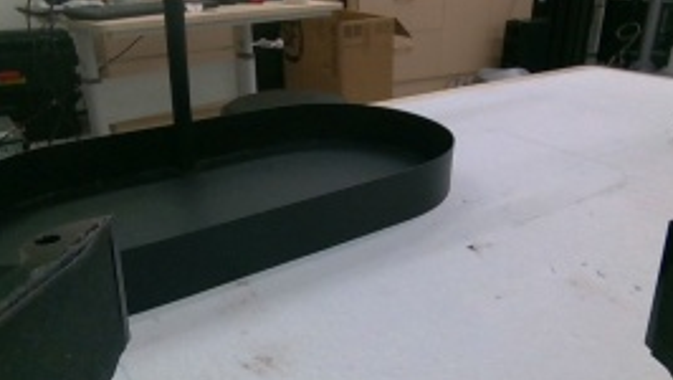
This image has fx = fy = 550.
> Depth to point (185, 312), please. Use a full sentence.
Point (185, 312) appears at a camera distance of 0.23 m.
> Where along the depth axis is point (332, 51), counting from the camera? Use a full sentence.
Point (332, 51) sits 2.41 m from the camera.
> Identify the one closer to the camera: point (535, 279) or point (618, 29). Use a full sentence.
In the comparison between point (535, 279) and point (618, 29), the closer to the camera is point (535, 279).
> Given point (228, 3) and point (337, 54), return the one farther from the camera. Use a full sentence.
For point (228, 3) versus point (337, 54), the deeper object is point (337, 54).
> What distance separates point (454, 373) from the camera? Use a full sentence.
Along the camera's viewing axis, point (454, 373) is 0.19 m out.
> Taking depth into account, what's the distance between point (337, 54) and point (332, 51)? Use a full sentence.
The distance separating point (337, 54) and point (332, 51) is roughly 0.04 m.
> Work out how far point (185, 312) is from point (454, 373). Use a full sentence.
The distance separating point (185, 312) and point (454, 373) is roughly 0.11 m.
